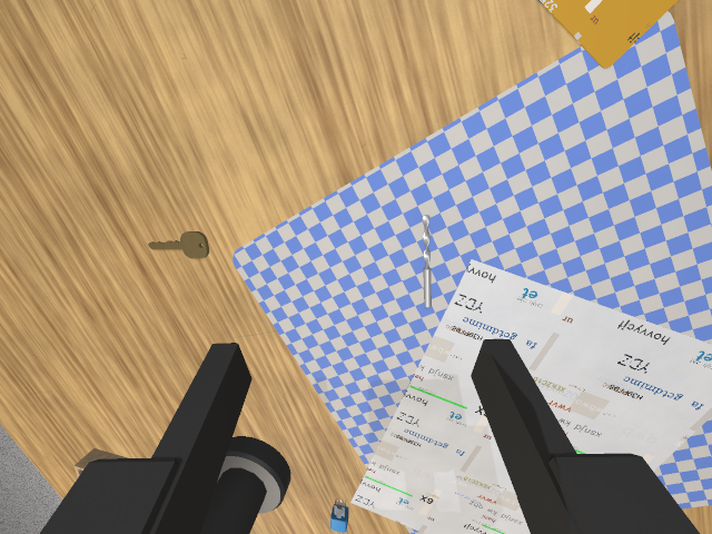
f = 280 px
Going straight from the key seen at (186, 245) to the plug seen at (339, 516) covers 31.8 cm.
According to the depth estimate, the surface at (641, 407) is 21.3 cm from the camera.
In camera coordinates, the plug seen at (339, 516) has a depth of 29.5 cm.
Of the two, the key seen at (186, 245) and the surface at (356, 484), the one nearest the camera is the key seen at (186, 245).
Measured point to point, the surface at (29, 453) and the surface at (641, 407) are 71.5 cm apart.
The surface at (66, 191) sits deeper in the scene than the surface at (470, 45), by 8.0 cm.
